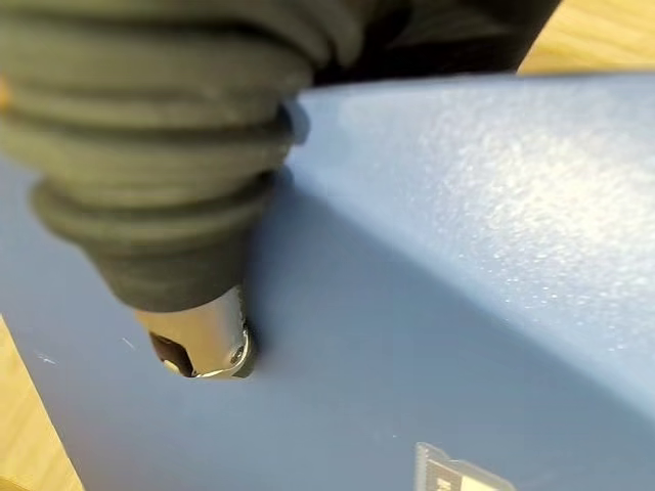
How far is point (565, 180) from me, looking through this camera, in metres? Roughly is fine. around 0.06 m
what depth is point (352, 425) at
(Unit: metres) Roughly is fine. around 0.12 m
What depth would a depth sensor at the camera report for point (625, 414), in metres? Roughly is fine. around 0.08 m
what is distance of point (377, 176) to the camera
(Unit: metres) Roughly is fine. around 0.07 m
Roughly how far is point (352, 425) from point (279, 204) in the actual scene, in metres? Roughly is fine. around 0.08 m
